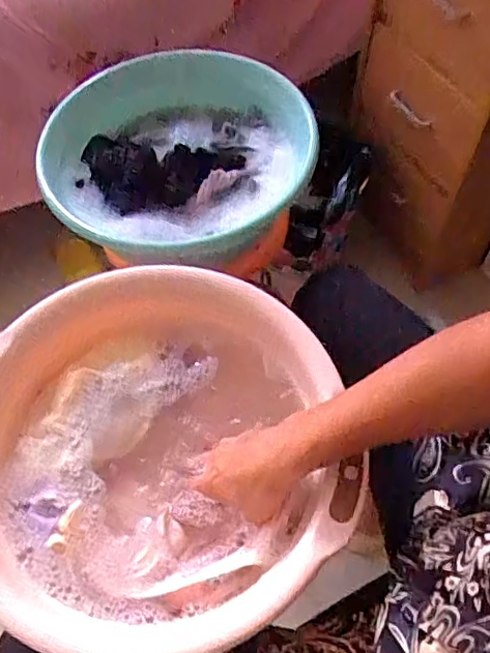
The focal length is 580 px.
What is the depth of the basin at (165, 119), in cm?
76.1
